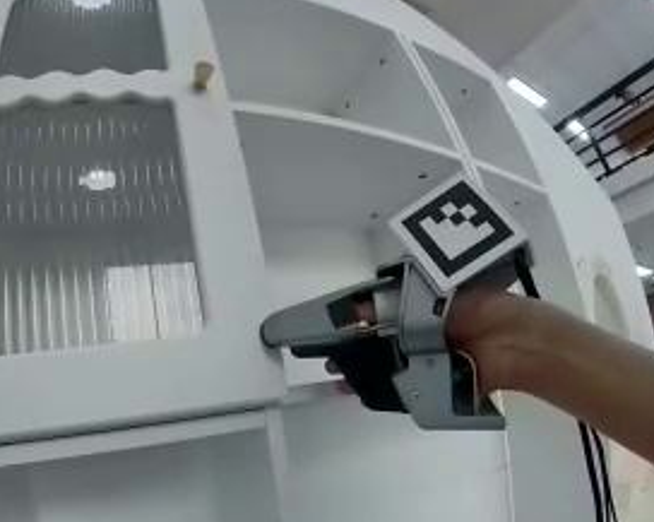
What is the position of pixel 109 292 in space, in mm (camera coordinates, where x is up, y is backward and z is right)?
(-15, -239, -158)

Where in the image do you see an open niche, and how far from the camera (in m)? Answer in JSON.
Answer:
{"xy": [114, 513], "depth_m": 0.335}

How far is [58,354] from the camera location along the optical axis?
0.649 feet

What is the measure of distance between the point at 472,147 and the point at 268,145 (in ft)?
2.03

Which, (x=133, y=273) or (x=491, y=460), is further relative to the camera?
(x=491, y=460)

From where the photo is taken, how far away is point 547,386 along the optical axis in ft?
0.71

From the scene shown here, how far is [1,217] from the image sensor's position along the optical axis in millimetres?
220

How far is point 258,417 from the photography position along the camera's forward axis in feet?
0.88

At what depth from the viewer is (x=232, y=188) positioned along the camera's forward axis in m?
0.33

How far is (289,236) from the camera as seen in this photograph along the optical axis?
670 millimetres

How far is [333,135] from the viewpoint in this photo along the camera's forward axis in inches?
19.62

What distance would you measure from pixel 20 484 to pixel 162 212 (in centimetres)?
36.4

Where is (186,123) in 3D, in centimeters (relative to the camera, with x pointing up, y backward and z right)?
(13.5, -33.7, -12.3)

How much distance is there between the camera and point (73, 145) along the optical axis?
0.28 meters

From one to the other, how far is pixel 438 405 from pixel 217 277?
0.19 meters

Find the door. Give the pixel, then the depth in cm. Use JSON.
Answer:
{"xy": [87, 239], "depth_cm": 24.9}

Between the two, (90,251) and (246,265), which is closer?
(90,251)

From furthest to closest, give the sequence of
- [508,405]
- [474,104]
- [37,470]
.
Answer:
[474,104] → [508,405] → [37,470]

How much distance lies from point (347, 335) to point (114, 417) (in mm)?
178
